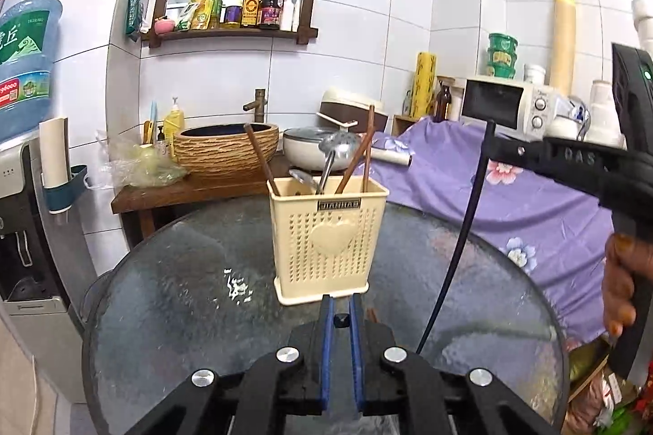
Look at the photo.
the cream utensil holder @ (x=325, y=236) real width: 13.6 cm
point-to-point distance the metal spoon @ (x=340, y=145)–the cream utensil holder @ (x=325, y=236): 12.9 cm
